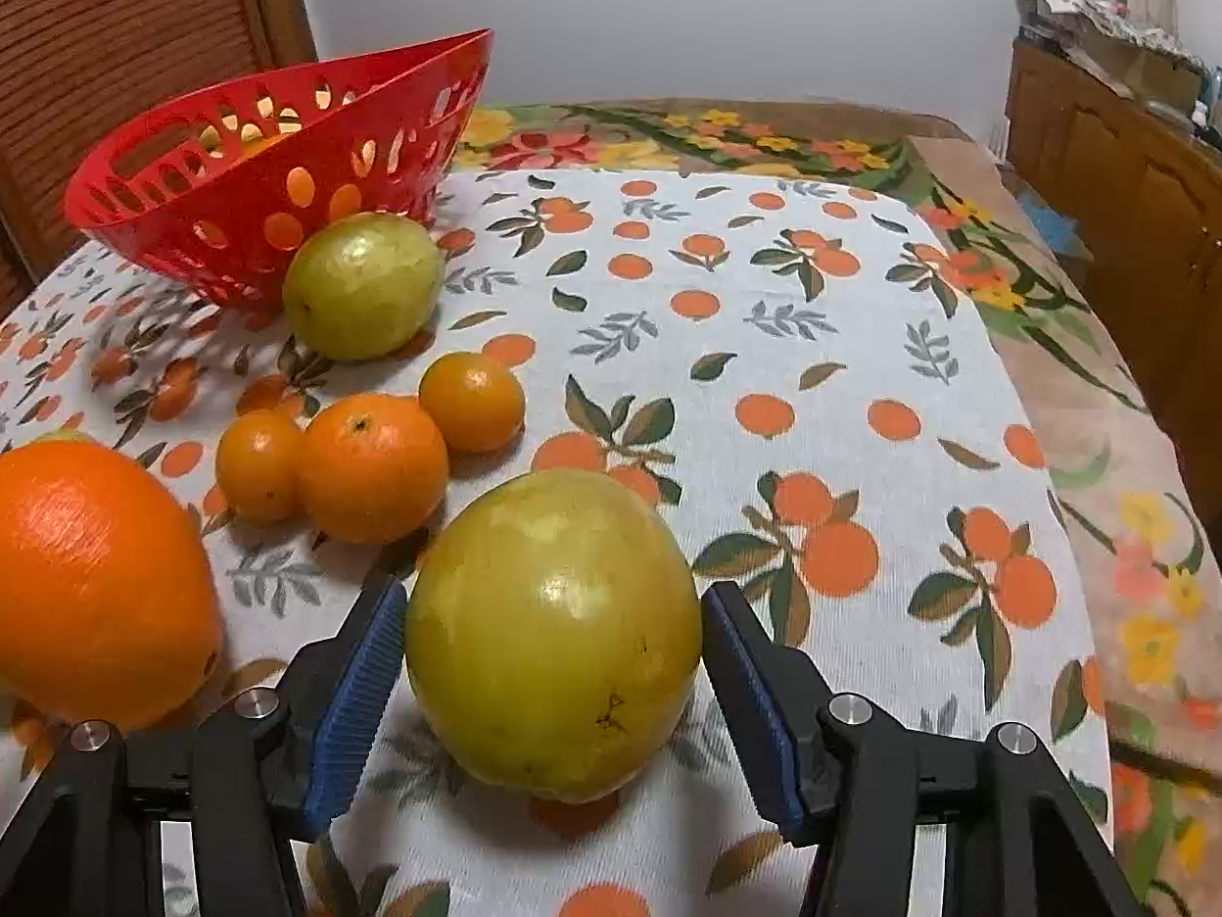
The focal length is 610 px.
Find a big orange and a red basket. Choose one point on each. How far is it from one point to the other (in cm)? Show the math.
Big orange: pixel (374, 456), depth ≈ 15.8 cm
Red basket: pixel (216, 181), depth ≈ 17.8 cm
Difference in the image plane ≈ 11.9 cm
Depth difference = 17.8 - 15.8 = 2.0 cm
Total distance = √(difference in the image plane² + depth difference²) = √(11.9² + 2.0²) = 12.1 cm
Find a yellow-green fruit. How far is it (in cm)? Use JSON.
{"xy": [554, 632], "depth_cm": 9.5}
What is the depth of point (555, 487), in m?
0.119
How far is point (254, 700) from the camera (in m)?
0.075
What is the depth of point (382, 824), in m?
0.121
